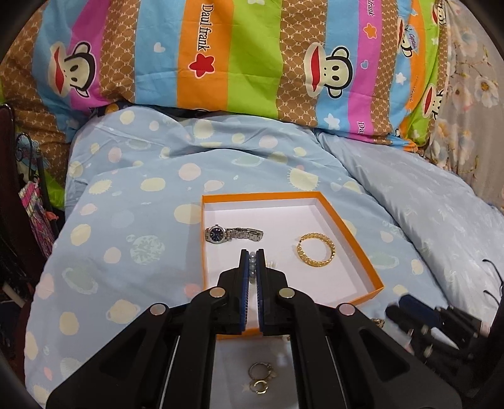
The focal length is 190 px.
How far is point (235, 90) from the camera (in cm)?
45.1
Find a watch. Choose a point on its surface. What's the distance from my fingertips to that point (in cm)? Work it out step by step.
Where the fingertips would meet: pixel (251, 254), depth: about 13.1 cm
Watch: pixel (216, 235), depth: about 25.6 cm
Forward = object depth - fingertip depth = 25.6 - 13.1 = 12.5 cm
Right of the fingertips: about -4.8 cm
Down from the fingertips: about 0.7 cm
Straight-line distance = sqrt(forward^2 + right^2 + down^2) = sqrt(12.5^2 + (-4.8)^2 + 0.7^2) = 13.4 cm
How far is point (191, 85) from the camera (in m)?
0.410
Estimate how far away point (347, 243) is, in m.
0.260
